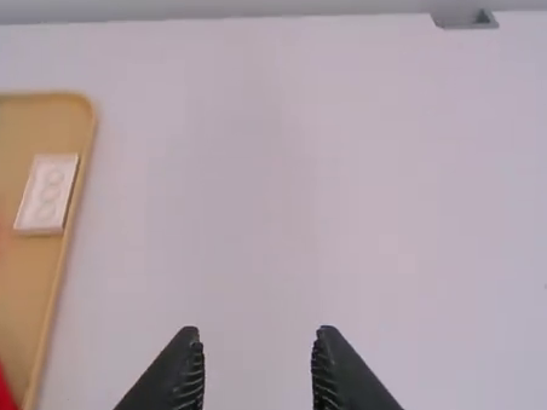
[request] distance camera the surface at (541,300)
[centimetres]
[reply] about 30.7 cm
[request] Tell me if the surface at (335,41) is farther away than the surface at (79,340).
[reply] yep
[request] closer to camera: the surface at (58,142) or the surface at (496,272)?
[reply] the surface at (496,272)
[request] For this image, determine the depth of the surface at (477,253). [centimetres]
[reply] about 32.6 cm
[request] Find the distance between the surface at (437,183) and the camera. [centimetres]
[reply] about 36.1 cm
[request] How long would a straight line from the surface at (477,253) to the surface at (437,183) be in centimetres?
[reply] about 6.2 cm
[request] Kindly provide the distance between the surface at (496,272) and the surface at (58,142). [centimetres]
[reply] about 33.6 cm
